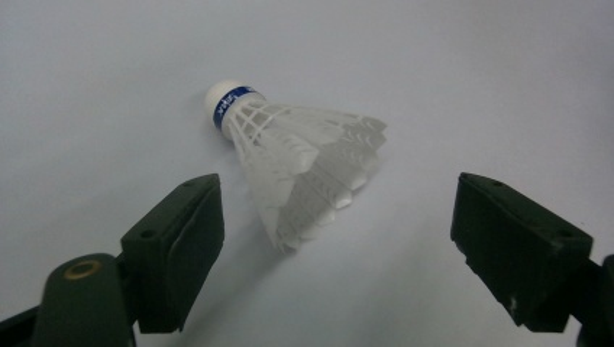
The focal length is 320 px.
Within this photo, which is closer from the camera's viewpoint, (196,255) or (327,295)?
(196,255)

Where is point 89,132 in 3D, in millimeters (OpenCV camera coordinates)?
(-101, -19, 144)

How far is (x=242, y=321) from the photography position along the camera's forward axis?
0.414 feet

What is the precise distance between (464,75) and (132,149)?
20.8cm

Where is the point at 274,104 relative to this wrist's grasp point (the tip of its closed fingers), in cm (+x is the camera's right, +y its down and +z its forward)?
(-2.3, -3.6, 1.6)

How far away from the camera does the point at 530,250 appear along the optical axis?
67 mm

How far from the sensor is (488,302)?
0.152 meters

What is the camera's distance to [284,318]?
13.0cm

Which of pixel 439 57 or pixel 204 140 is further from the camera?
pixel 439 57

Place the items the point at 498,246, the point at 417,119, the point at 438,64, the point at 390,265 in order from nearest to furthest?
the point at 498,246, the point at 390,265, the point at 417,119, the point at 438,64

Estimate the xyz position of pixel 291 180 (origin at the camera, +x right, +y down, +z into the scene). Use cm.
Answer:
(-0.5, 0.2, 9.9)

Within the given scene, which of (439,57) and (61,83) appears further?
(439,57)

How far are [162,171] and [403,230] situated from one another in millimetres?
119

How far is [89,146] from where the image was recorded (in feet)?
0.465

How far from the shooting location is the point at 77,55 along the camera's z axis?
15.8 cm

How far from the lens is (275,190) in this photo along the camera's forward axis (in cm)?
10.2

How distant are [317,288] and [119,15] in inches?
7.09

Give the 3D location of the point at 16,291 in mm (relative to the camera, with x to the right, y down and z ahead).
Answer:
(-107, 43, 115)

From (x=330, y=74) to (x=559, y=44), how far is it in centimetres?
20.7

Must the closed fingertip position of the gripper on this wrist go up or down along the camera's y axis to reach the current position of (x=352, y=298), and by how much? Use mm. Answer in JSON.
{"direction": "down", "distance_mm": 48}

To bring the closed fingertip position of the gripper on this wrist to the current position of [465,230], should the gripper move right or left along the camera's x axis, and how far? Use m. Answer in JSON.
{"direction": "right", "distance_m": 0.035}

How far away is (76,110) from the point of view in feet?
0.483

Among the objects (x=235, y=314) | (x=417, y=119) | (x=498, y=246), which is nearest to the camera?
(x=498, y=246)

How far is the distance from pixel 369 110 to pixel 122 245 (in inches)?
5.92

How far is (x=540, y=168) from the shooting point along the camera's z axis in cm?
19.4

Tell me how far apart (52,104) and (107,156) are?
0.038 m

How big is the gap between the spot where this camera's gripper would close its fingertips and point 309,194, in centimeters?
4.2
